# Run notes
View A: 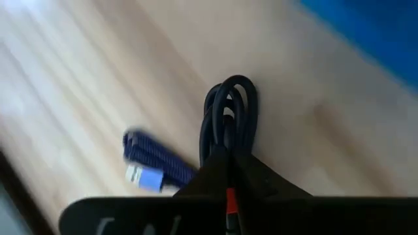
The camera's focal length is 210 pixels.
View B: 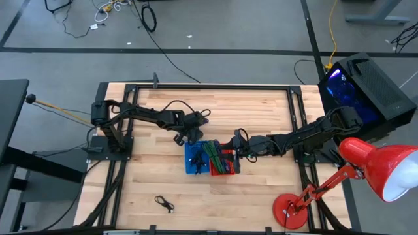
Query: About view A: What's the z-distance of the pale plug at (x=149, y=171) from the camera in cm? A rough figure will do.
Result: I'd say 15 centimetres.
